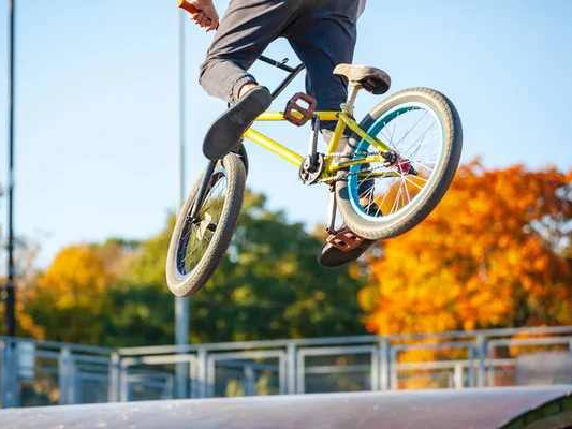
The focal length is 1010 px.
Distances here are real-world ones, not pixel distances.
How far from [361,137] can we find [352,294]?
4032 cm

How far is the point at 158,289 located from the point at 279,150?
40961mm

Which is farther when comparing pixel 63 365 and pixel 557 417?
pixel 63 365

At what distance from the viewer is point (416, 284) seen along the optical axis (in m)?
31.4

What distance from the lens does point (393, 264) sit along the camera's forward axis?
106 ft

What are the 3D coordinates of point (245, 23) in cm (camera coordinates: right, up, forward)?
(-19, 89, 468)

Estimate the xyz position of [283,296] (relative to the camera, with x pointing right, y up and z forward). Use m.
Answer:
(-0.09, -3.57, 43.72)

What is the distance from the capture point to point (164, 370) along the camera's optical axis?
22.6 metres

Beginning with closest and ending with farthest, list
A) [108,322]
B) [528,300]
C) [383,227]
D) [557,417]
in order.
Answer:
[383,227]
[557,417]
[528,300]
[108,322]

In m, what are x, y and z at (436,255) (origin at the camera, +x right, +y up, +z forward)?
(4.61, -1.27, 30.90)

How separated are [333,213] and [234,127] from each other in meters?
0.69

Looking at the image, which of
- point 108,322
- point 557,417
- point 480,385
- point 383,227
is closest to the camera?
point 383,227

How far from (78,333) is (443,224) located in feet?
48.5

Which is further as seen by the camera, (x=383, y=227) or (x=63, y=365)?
(x=63, y=365)

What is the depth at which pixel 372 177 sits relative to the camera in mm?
4708

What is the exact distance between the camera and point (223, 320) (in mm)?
43087

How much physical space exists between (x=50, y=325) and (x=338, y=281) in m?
13.6

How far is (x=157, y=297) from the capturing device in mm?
44204

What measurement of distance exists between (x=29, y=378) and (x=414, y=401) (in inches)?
377

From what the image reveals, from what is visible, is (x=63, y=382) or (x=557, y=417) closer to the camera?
(x=557, y=417)

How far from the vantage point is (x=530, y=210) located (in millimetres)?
30457

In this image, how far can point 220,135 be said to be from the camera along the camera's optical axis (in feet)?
14.9

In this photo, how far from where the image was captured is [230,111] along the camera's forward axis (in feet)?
14.8
